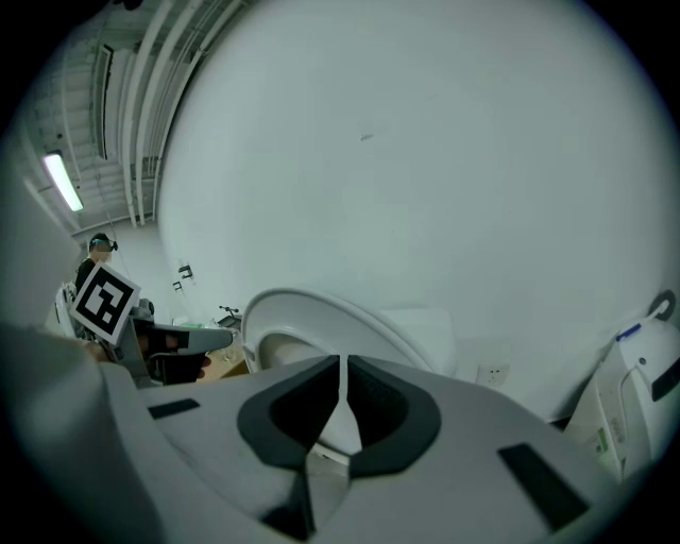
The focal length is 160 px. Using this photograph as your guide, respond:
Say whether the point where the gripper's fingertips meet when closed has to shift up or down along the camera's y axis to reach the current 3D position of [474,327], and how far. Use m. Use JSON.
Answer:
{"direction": "down", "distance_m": 0.061}

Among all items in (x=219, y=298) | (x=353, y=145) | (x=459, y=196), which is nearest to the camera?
(x=459, y=196)

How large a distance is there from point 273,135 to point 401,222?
430mm

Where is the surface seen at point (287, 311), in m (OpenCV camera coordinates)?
(-0.065, 0.044, 0.182)

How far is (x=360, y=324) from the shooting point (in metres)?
0.135

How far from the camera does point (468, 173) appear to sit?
8.19 inches

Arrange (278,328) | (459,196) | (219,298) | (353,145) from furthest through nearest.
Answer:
(219,298) → (353,145) → (459,196) → (278,328)

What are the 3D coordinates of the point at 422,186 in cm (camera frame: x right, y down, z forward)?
(14.5, -16.1, 25.3)

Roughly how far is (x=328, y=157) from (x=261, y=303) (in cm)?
32.7

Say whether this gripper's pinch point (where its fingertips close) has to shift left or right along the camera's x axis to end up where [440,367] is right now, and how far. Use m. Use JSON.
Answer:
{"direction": "right", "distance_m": 0.099}

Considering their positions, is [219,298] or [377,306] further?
[219,298]

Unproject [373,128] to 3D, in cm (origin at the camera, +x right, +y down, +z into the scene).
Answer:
(6.1, -29.1, 25.0)

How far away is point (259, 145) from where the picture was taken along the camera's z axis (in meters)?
0.381

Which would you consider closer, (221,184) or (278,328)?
(278,328)

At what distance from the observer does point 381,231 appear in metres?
0.314

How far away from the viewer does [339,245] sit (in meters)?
0.369

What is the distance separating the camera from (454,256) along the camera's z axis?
0.265m

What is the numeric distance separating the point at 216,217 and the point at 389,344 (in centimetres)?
86.0

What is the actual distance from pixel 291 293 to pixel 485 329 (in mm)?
391

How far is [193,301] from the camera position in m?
1.324

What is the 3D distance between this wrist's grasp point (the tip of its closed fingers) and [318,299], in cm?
5.8

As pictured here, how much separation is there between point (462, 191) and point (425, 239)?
110 mm

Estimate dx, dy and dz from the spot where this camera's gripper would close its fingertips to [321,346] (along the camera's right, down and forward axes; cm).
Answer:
(-1.6, 2.5, 5.8)

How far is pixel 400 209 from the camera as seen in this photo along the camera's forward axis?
0.285 m

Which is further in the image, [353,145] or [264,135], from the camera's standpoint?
[264,135]

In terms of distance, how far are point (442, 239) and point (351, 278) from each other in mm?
213

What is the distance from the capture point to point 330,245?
379 mm
